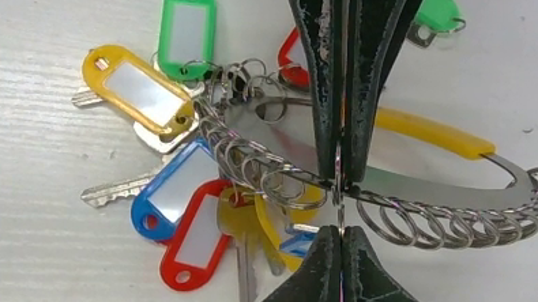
### How far does the blue tag @ (x=161, y=204) lie from the point of view of this shot? (Unit: centimetres) Digits only.
21.2

### How much jaw opening does the yellow tag @ (x=119, y=75) require? (Unit: centimetres) Digits only.
2.2

### longest dimension the yellow tag @ (x=119, y=75)
(Unit: centimetres) Digits only.
5.0

